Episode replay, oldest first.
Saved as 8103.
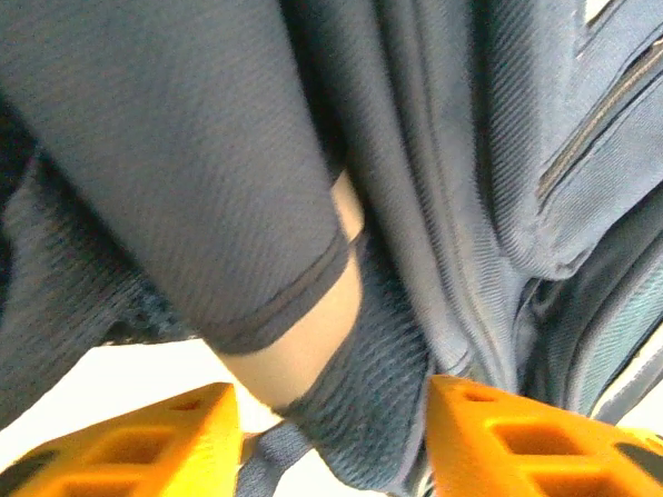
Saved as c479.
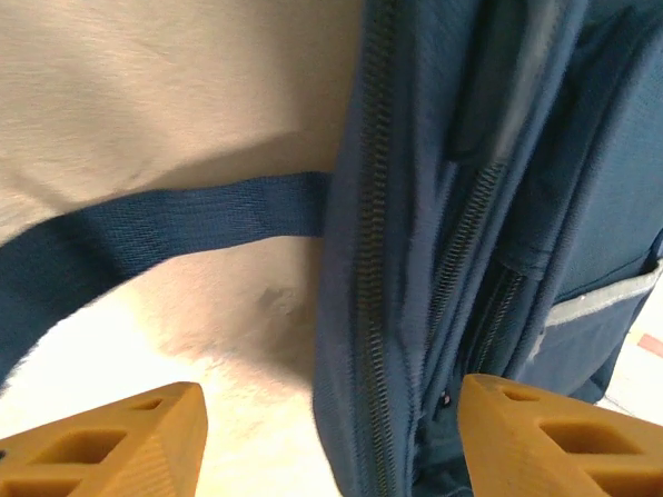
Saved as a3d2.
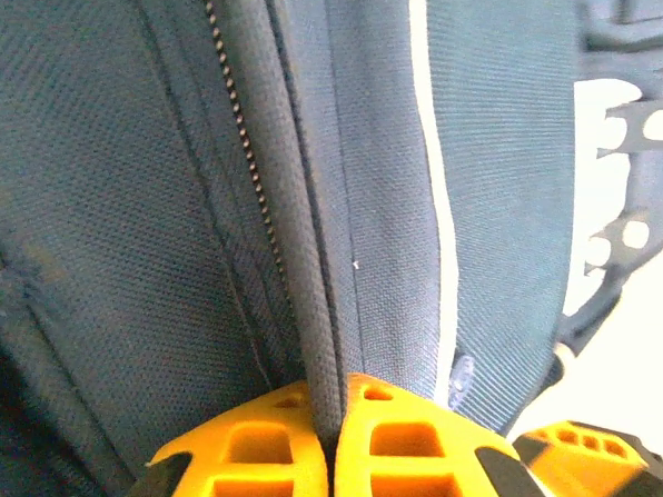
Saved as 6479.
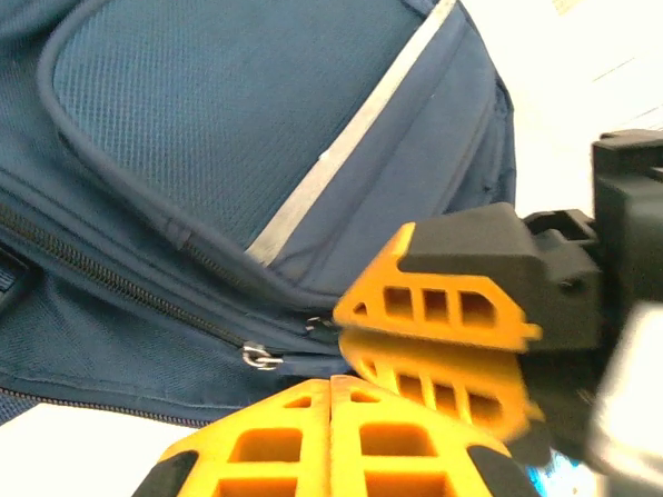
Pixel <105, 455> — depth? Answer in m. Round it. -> About 0.18 m
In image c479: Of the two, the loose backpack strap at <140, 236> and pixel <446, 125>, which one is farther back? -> The loose backpack strap at <140, 236>
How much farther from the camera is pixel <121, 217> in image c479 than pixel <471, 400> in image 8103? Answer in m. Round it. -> 0.04 m
